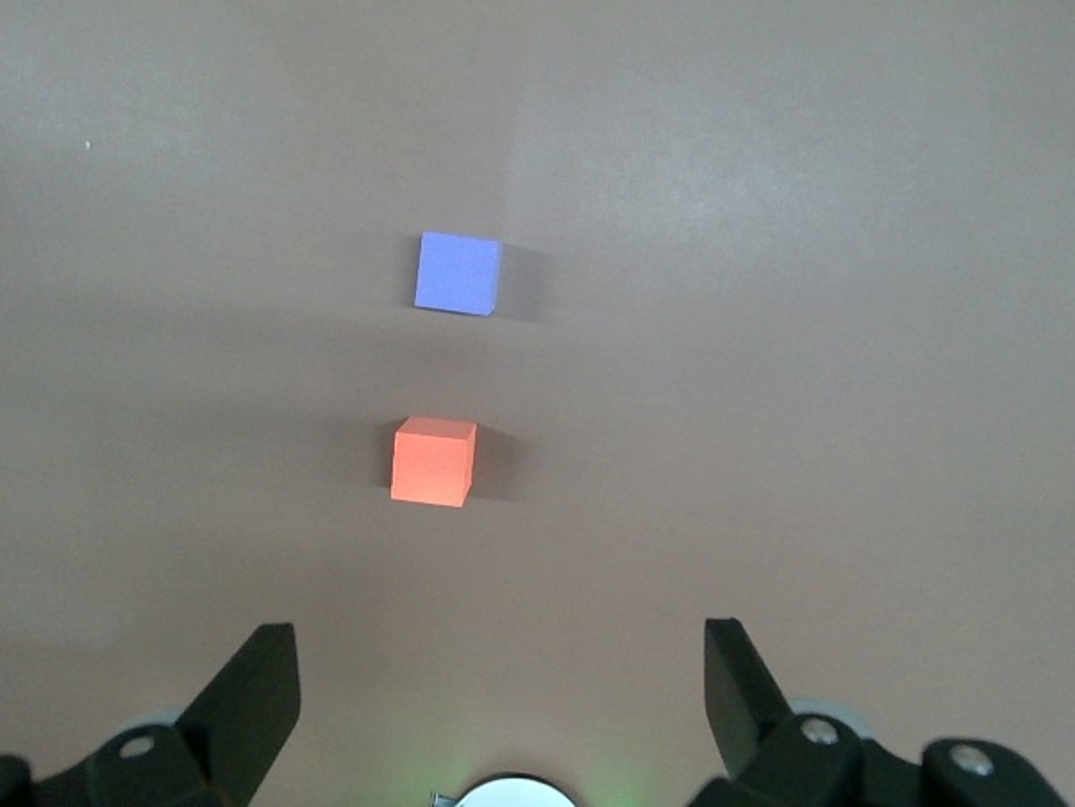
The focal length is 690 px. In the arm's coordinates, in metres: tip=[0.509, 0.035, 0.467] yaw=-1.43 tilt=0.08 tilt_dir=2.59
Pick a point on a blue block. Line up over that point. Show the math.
Blue block: pixel (458, 281)
Where the gripper would land: (556, 354)
Gap right in the picture: about -0.077 m
Gap up in the picture: about 0.069 m
Picture right, in the arm's axes = (cos(yaw), sin(yaw)) = (cos(-1.43), sin(-1.43)) = (0.140, -0.990)
Picture up, in the arm's axes = (-sin(yaw), cos(yaw)) = (0.990, 0.140)
Move = gap right * picture right + gap up * picture up = -0.077 * (0.140, -0.990) + 0.069 * (0.990, 0.140) = (0.058, 0.086) m
New position = tip + move = (0.509, 0.035) + (0.058, 0.086) = (0.567, 0.121) m
Distance to move = sqrt(0.058^2 + 0.086^2) = 0.104 m
Lined up before moving (within 0.02 m)? 0.104 >= 0.02, so no
